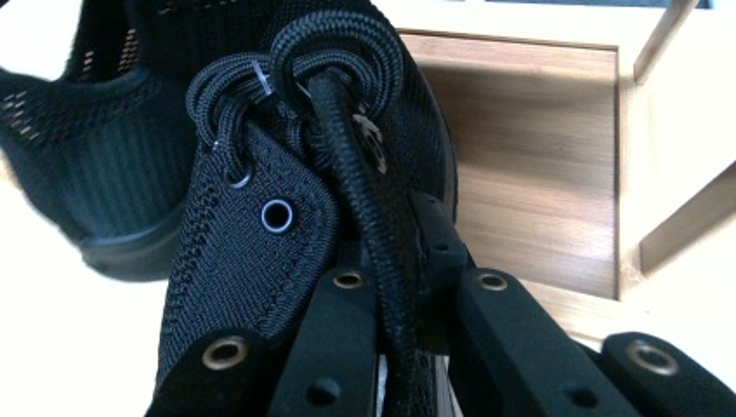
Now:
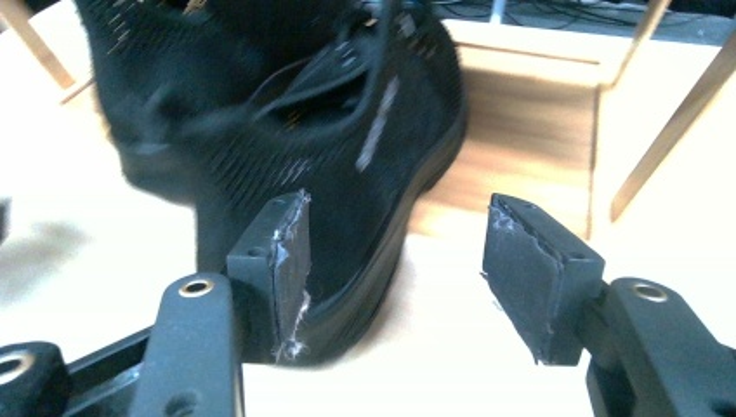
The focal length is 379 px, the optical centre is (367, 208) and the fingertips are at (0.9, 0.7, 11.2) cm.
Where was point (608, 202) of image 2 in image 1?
[637, 243]
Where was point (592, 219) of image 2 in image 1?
[621, 268]
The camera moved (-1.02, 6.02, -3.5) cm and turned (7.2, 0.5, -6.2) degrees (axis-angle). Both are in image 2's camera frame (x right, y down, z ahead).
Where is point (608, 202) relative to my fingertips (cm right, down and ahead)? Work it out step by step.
In image 1: (637, 243)
Lens distortion: small
Corrected for the turn = (637, 243) rotated by (-7.2, -0.5, 6.2) degrees = (631, 321)
Shift in y = 321 - 202 = 119 px
Pixels from centre = 321 - 208 = 113 px
Depth = (focal length * move down - pixels from centre * move ahead) / shift = (379 * 6.02 - 113 * (-3.5)) / 119 = (2281.58 - (-395.5)) / 119 = 2677.08 / 119 = 22.5 cm
Right of the camera ≈ 14.5 cm
Down from the camera ≈ -0.3 cm
From the fingertips = (right, down, depth) - fingertips = (14.5, -0.3, 22.5) - (0.9, 0.7, 11.2) = (13.6, -1.0, 11.3) cm
Between the fingers? no
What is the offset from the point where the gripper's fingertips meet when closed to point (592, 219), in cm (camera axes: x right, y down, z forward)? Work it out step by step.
In image 1: (621, 268)
Lens distortion: small
Corrected for the turn = (621, 268) rotated by (-7.2, -0.5, 6.2) degrees = (614, 346)
Shift in y = 346 - 219 = 127 px
Pixels from centre = 346 - 208 = 138 px
Depth = (focal length * move down - pixels from centre * move ahead) / shift = (379 * 6.02 - 138 * (-3.5)) / 127 = (2281.58 - (-483)) / 127 = 2764.58 / 127 = 21.8 cm
Right of the camera = (x - centre x) * depth / focal length = (592 - 367) * 21.8 / 379 = 12.9 cm
Down from the camera = (y - centre y) * depth / focal length = (219 - 208) * 21.8 / 379 = 0.6 cm
From the fingertips = (right, down, depth) - fingertips = (12.9, 0.6, 21.8) - (0.9, 0.7, 11.2) = (12.0, -0.1, 10.6) cm
Between the fingers? no
